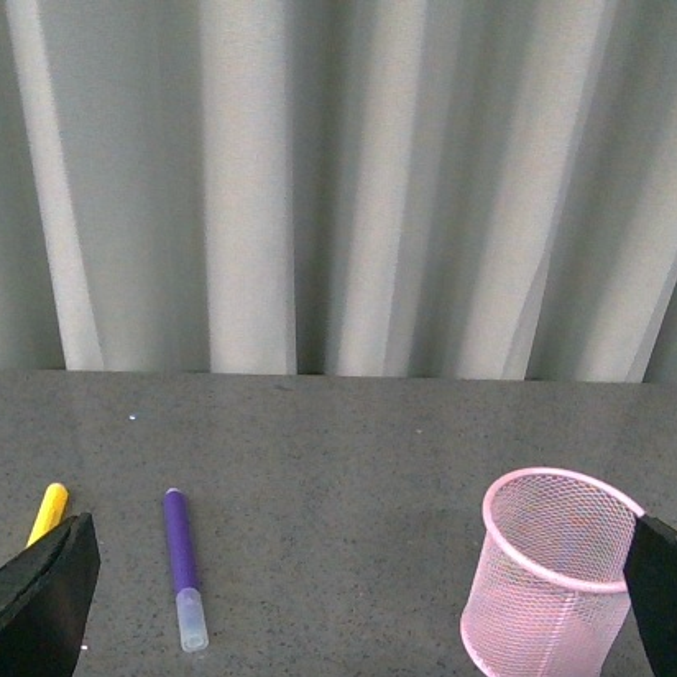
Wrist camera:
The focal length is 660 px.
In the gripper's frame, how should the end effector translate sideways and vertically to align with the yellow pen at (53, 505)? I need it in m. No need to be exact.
0.18 left, 0.22 down

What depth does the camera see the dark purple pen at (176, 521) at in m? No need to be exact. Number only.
0.45

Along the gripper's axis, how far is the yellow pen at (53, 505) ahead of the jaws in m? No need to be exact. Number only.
0.29

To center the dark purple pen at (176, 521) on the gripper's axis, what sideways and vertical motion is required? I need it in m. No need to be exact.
0.09 left, 0.23 down

